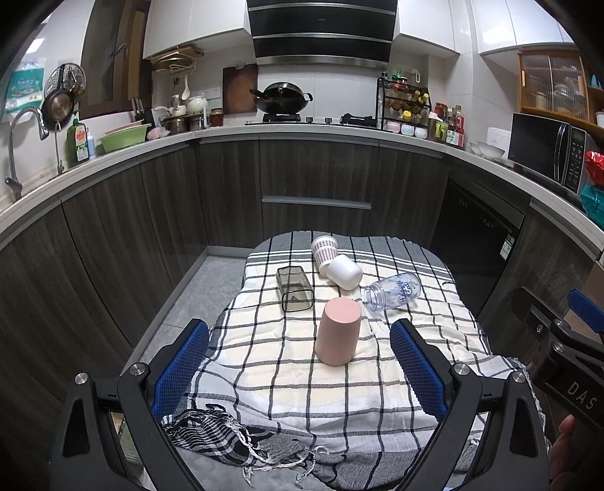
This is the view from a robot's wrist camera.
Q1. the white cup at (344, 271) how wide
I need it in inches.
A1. 3.3 inches

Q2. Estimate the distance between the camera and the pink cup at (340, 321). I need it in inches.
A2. 12.7 inches

